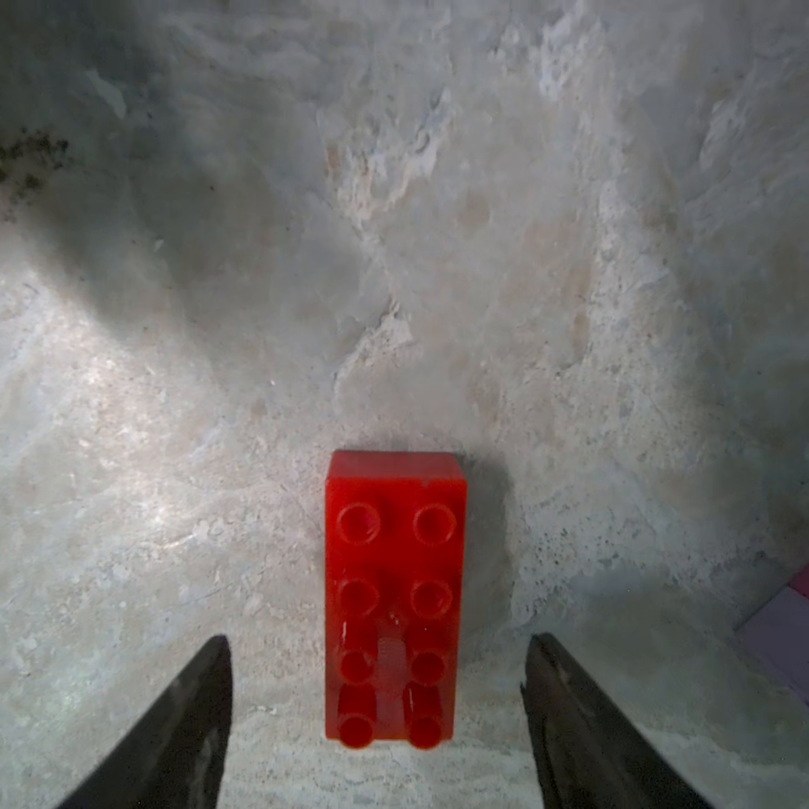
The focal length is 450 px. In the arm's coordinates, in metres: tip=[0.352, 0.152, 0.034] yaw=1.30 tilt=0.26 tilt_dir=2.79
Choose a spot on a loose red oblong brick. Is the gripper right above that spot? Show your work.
Loose red oblong brick: at (393, 581)
Going straight down, the gripper lands at: (372, 625)
Offset right in the picture ~ 0.006 m
Offset up in the picture ~ 0.010 m
Picture right, in the arm's axes = (cos(yaw), sin(yaw)) = (cos(1.30), sin(1.30)) = (0.267, 0.964)
Picture up, in the arm's axes = (-sin(yaw), cos(yaw)) = (-0.964, 0.267)
Move = offset right * picture right + offset up * picture up = 0.006 * (0.267, 0.964) + 0.010 * (-0.964, 0.267) = (-0.008, 0.008) m
Target = tip + move = (0.352, 0.152) + (-0.008, 0.008) = (0.344, 0.160) m
Distance to move = sqrt((-0.008)**2 + 0.008**2) = 0.011 m
Lined up (within 0.02 m)? 0.011 < 0.02, so yes
